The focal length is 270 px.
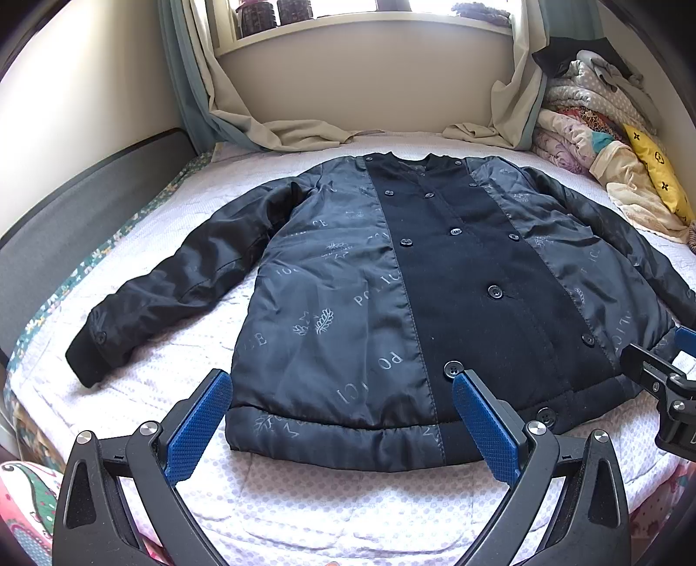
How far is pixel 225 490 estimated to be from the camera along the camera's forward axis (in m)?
0.145

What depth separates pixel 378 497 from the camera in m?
0.138

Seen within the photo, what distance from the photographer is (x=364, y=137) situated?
97.9 cm

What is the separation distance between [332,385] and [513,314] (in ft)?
0.552

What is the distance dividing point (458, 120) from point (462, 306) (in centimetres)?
116.0

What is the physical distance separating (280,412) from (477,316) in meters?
0.176

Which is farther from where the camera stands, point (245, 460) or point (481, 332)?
point (481, 332)

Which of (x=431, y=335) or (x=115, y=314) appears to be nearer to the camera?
(x=431, y=335)

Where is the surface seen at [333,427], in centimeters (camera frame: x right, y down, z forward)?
(-0.4, 8.6, 16.1)

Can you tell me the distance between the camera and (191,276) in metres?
0.303

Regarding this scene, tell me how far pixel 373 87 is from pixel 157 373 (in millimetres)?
1232

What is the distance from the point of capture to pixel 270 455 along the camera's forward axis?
0.486ft

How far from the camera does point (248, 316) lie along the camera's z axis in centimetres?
23.2

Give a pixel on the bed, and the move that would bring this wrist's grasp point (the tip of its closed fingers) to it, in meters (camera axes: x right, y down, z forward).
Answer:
(331, 518), offset (-0.005, 0.109, -0.001)

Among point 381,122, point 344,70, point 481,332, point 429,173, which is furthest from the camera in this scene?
point 381,122

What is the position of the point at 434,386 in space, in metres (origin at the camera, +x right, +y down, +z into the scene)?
(0.067, 0.064, 0.173)

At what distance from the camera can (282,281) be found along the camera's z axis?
0.860 ft

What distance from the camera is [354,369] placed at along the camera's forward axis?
194 mm
